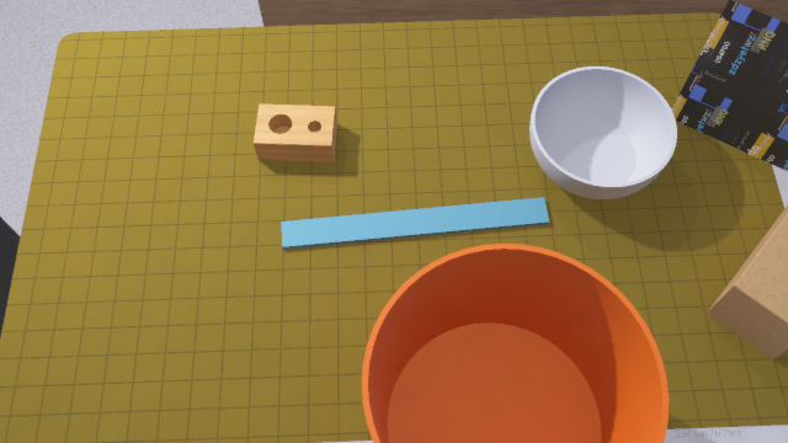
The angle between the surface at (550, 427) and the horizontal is 0 deg.
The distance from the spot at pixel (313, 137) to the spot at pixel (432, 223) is 12.6 cm.
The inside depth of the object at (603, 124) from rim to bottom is 4.6 cm.
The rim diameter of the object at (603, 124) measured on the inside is 11.4 cm.
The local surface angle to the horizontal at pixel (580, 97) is 60 deg.
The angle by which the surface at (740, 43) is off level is 75 deg.
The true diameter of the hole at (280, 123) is 2.1 cm.
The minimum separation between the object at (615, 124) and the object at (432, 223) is 1.6 cm.
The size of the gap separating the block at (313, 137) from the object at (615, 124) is 16.7 cm.
